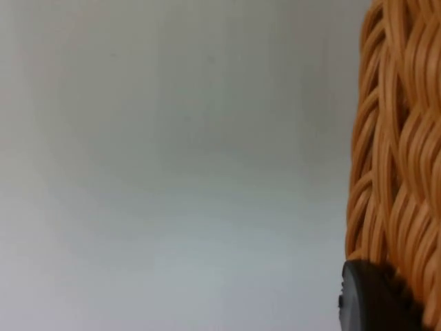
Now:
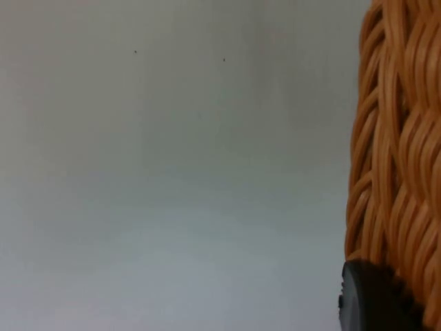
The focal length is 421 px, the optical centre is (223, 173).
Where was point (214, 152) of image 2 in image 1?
[209, 158]
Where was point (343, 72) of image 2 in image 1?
[348, 69]
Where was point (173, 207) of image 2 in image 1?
[166, 216]
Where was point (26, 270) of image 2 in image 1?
[15, 283]
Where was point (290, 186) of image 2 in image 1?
[292, 191]
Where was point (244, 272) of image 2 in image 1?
[243, 281]
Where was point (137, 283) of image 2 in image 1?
[130, 295]
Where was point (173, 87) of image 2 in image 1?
[164, 92]
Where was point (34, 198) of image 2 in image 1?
[20, 210]
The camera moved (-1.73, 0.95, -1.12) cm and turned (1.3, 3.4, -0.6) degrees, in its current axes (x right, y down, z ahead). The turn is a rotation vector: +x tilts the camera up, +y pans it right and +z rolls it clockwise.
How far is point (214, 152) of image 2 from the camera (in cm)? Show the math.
Same point in image 1: (209, 158)
Lens distortion: small
With the camera's turn undone = (209, 158) rotated by (-1.3, -3.4, 0.6) degrees = (184, 167)
Parallax in x = 184 − 214 = -30 px
Pixels from centre = 184 − 223 = -39 px
Depth = (focal length × move right − pixels from centre × move ahead) ÷ parallax = (421 × (-1.73) − (-39) × (-1.12)) ÷ (-30) = (-728.33 − 43.68) ÷ (-30) = -772.01 ÷ (-30) = 25.7 cm
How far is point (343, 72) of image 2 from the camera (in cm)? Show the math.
Same point in image 1: (348, 69)
Lens distortion: small
With the camera's turn undone = (348, 69) rotated by (-1.3, -3.4, 0.6) degrees = (322, 82)
Parallax in x = 322 − 343 = -21 px
Pixels from centre = 322 − 223 = 99 px
Depth = (focal length × move right − pixels from centre × move ahead) ÷ parallax = (421 × (-1.73) − 99 × (-1.12)) ÷ (-21) = (-728.33 − (-110.88)) ÷ (-21) = -617.45 ÷ (-21) = 29.4 cm
